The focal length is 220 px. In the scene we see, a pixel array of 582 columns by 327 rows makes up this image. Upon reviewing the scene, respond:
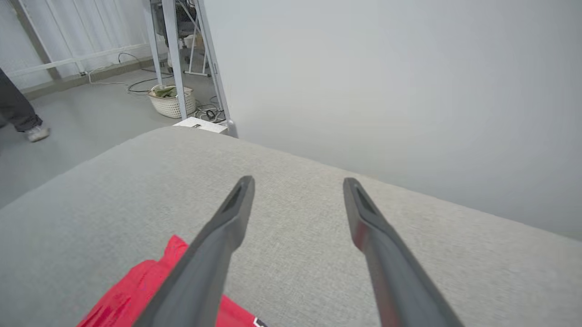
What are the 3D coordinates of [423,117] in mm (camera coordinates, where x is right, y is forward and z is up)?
(287, 477, 97)

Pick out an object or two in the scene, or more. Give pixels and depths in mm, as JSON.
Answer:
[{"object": "garment", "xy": [132, 295], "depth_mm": 226}]

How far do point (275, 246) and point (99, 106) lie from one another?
2337 mm

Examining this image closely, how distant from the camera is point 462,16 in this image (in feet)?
1.164

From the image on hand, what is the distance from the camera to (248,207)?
9.2 cm

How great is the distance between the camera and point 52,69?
2148mm

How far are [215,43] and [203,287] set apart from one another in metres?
0.819

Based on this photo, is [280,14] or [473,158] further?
[280,14]

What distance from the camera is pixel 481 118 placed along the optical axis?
415 millimetres

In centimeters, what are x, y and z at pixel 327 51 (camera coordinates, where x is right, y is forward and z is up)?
(8.8, 52.4, 26.2)

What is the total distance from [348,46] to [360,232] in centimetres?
50.8

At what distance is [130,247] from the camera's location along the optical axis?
1.014ft

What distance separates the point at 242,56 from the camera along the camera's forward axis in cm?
69.1

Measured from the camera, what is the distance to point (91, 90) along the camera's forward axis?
228.5 centimetres

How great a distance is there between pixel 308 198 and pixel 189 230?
0.188 metres

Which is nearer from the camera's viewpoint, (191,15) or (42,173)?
(42,173)

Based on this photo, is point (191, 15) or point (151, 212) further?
point (191, 15)

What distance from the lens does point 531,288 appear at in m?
0.245
